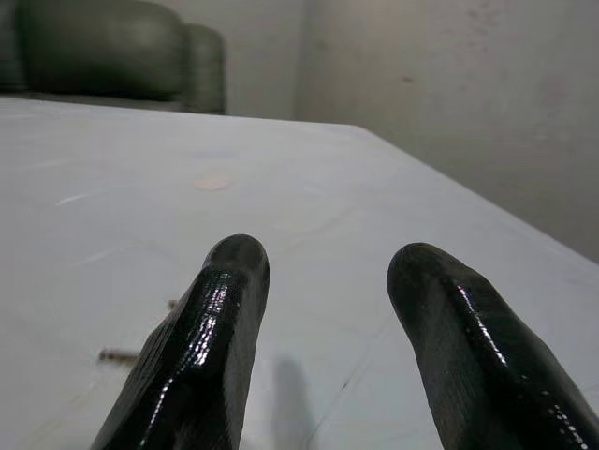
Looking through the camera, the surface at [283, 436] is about 181mm away.
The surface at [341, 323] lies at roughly 266mm from the camera.
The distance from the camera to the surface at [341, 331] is 259mm.
